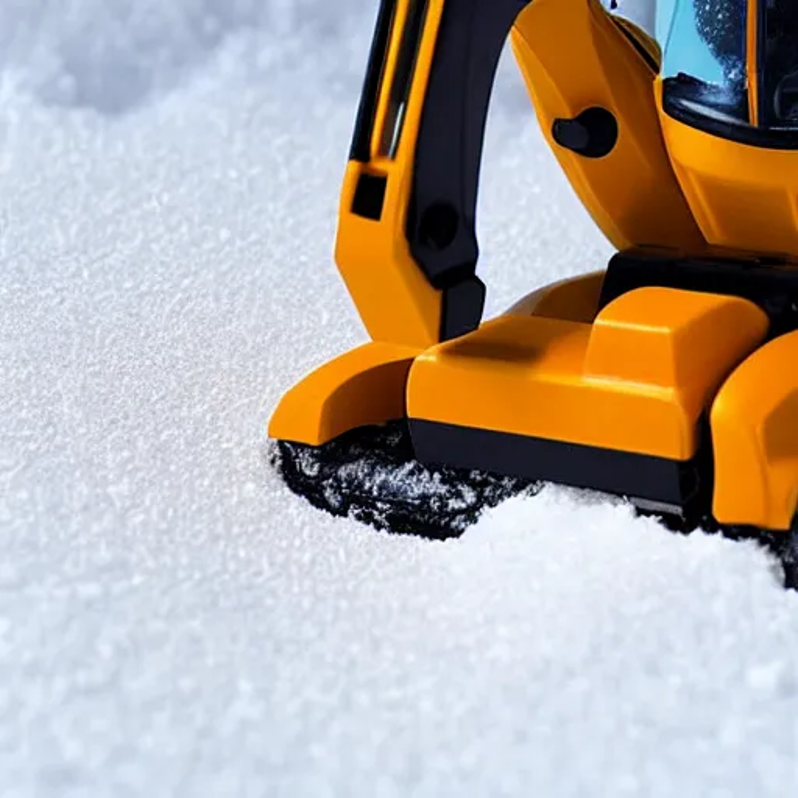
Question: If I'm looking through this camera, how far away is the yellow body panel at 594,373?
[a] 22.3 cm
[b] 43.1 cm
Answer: [b]

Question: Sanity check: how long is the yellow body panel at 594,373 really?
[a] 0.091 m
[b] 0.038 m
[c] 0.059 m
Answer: [c]

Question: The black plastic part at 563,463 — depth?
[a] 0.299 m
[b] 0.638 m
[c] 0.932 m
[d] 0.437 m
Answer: [d]

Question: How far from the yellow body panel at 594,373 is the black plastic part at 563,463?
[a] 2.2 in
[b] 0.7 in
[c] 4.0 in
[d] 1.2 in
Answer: [b]

